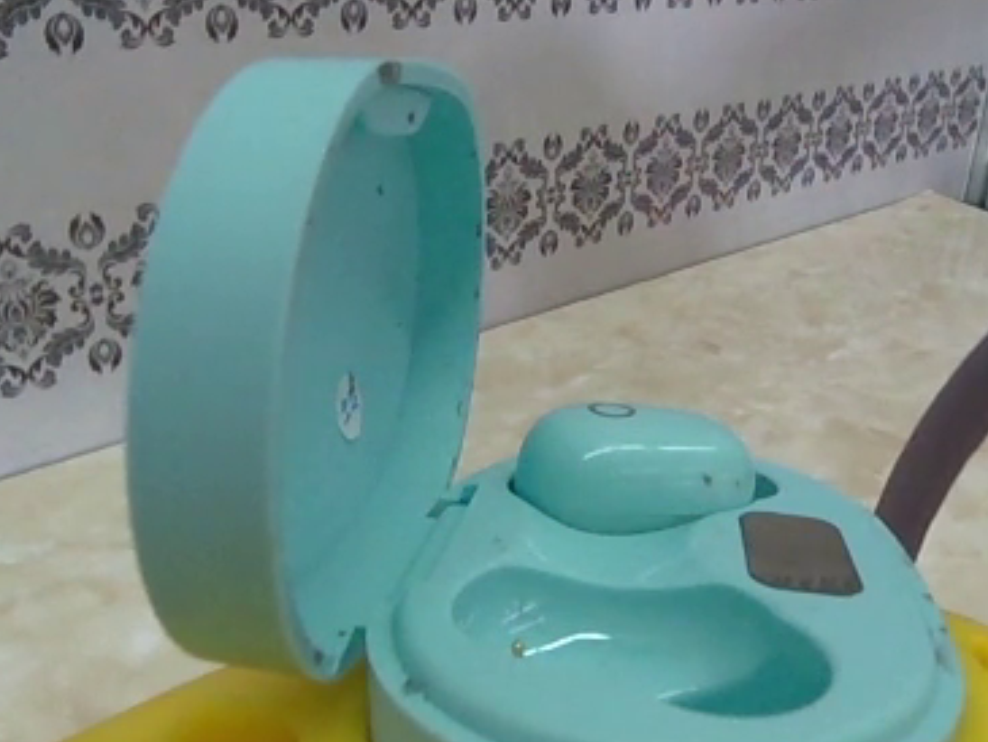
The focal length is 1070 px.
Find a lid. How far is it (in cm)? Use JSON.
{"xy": [364, 212], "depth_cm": 8.4}
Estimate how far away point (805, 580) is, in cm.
7.7
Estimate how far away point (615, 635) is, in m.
0.07
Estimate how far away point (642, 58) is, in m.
0.60
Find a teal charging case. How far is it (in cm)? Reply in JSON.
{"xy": [664, 678], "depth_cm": 7.2}
